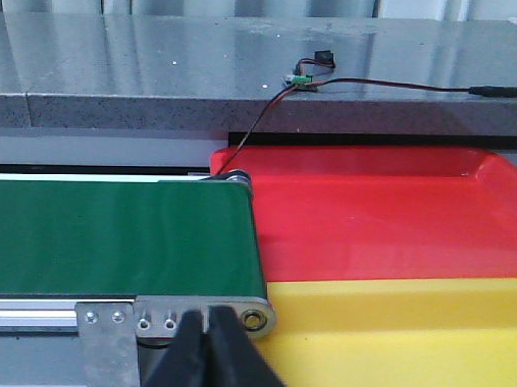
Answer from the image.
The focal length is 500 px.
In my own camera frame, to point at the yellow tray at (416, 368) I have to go down.
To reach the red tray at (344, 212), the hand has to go right.
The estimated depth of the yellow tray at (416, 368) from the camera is 33.1 centimetres.
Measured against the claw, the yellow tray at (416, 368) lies right.
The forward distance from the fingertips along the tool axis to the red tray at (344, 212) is 38.9 centimetres.
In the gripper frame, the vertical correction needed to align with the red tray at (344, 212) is 11.2 centimetres down.
